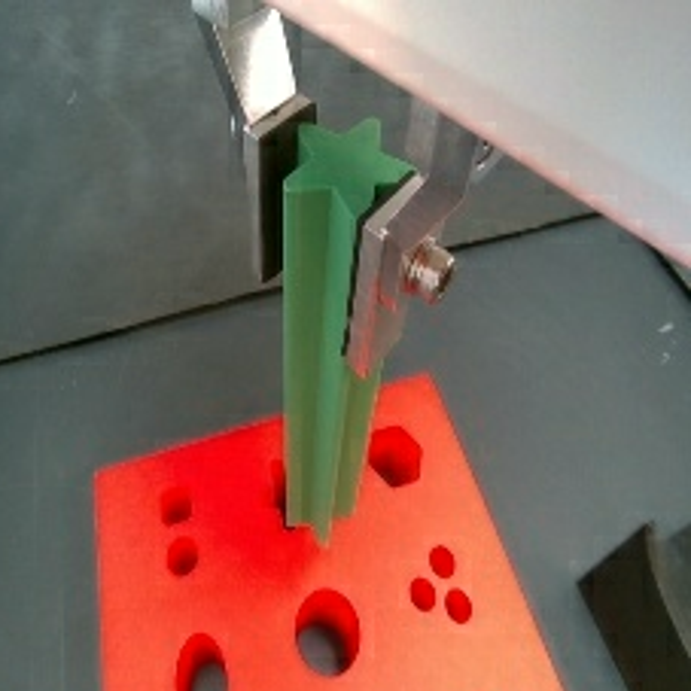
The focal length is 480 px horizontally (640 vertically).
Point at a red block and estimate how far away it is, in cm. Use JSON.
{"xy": [445, 668], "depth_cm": 25.2}
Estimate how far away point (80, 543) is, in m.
0.326
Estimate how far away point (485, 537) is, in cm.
28.6
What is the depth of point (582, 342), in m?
0.425
